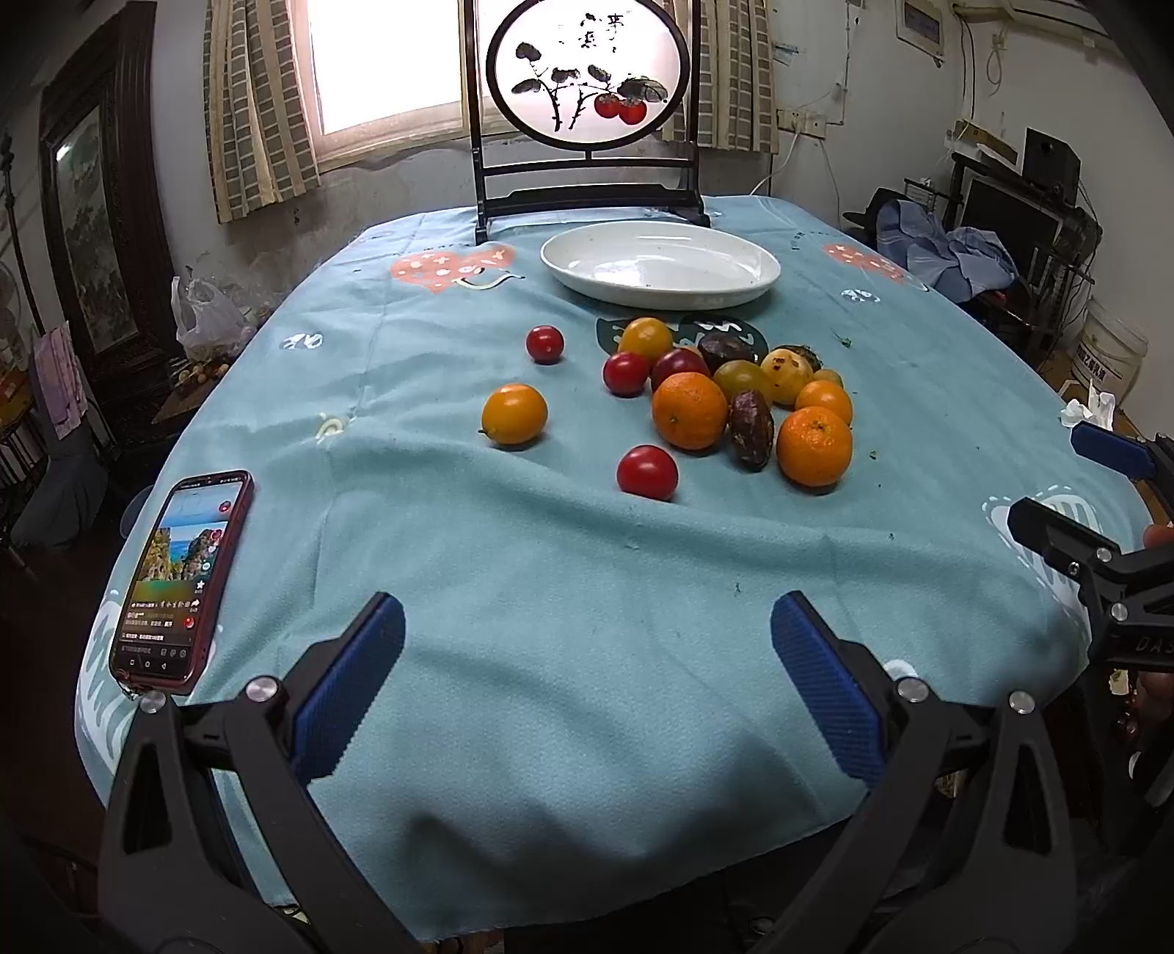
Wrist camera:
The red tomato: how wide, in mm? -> 31
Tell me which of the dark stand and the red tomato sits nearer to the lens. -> red tomato
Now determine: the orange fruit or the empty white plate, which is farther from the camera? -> empty white plate
